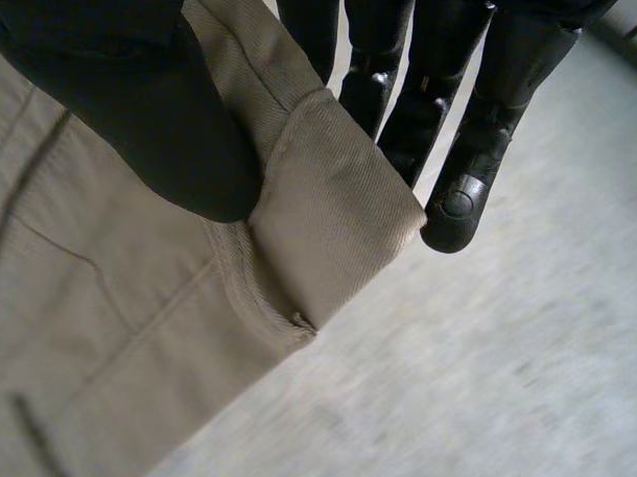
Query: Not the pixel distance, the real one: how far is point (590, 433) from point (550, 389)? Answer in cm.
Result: 8.1 centimeters
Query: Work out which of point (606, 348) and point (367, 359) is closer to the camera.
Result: point (367, 359)
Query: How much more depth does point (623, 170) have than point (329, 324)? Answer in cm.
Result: 30.9 centimeters
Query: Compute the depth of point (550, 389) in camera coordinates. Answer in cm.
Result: 63.3 centimeters
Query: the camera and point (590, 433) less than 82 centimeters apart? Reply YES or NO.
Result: YES
